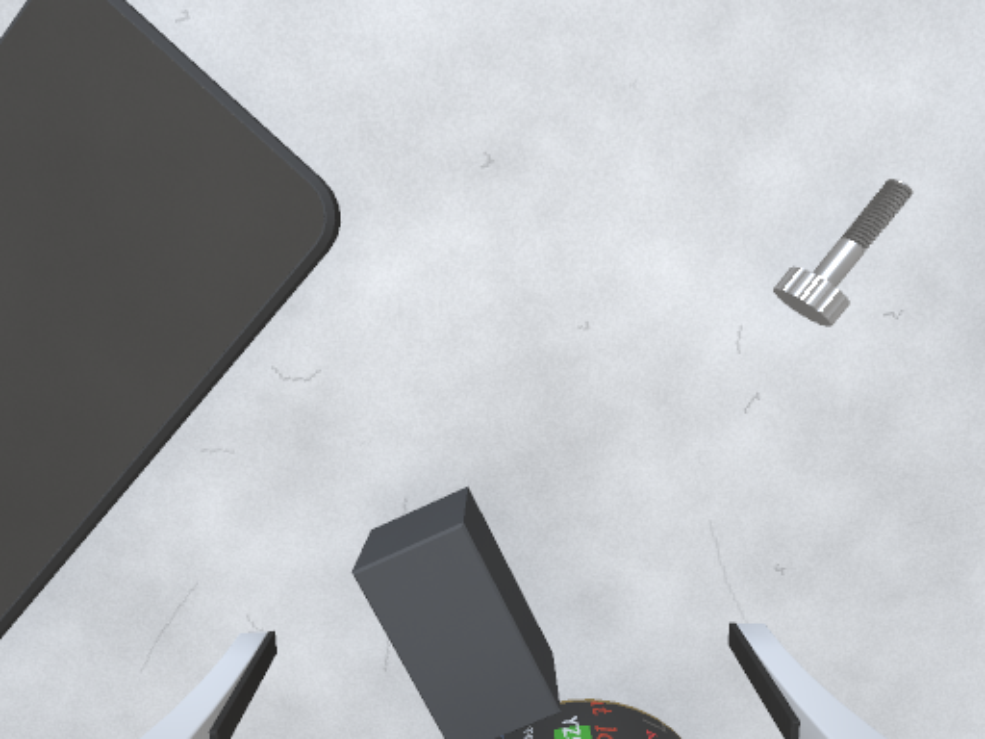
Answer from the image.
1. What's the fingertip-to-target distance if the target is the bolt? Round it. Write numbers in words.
ten centimetres
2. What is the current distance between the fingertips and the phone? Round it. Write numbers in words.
twelve centimetres
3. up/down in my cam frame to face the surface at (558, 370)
up
